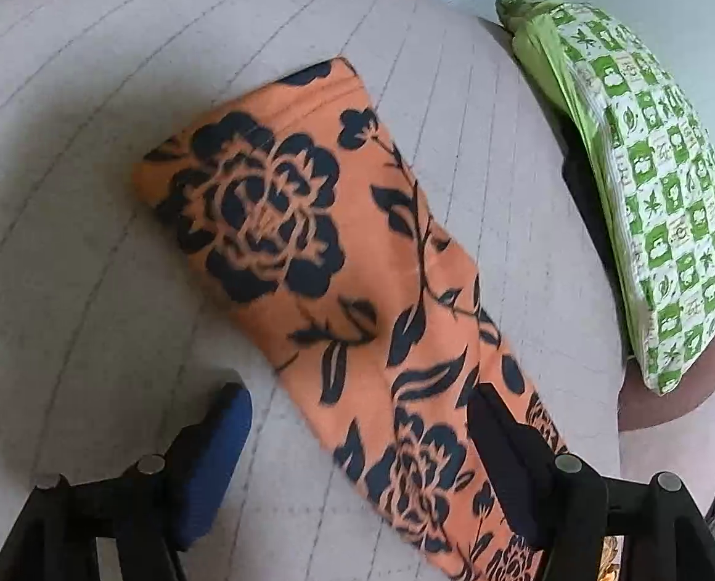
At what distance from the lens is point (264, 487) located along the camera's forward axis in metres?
0.105

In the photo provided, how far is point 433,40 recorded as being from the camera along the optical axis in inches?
9.15

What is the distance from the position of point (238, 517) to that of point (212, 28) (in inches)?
7.12

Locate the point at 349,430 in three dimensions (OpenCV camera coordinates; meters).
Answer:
(-0.003, 0.049, 0.127)

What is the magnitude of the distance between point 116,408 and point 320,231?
0.293 ft

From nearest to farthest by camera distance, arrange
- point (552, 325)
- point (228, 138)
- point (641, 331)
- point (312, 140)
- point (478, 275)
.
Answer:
point (228, 138)
point (312, 140)
point (478, 275)
point (552, 325)
point (641, 331)

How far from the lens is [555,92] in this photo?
12.66 inches

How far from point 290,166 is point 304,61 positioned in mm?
63

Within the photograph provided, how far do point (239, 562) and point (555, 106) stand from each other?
1.486 ft

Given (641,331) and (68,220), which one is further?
(641,331)

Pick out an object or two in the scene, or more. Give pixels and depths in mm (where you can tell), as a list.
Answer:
- grey quilted seat (21, 237)
- green-and-white patterned pillow (662, 188): 300 mm

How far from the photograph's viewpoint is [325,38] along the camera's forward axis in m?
0.161

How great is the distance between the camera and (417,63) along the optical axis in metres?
0.209

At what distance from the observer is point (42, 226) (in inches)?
3.03

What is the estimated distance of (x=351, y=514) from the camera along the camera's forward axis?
0.122m

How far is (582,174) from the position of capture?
1.155ft

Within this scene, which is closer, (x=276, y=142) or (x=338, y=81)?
(x=276, y=142)

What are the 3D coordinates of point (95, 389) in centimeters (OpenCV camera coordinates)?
(-7.0, 2.6, 8.1)
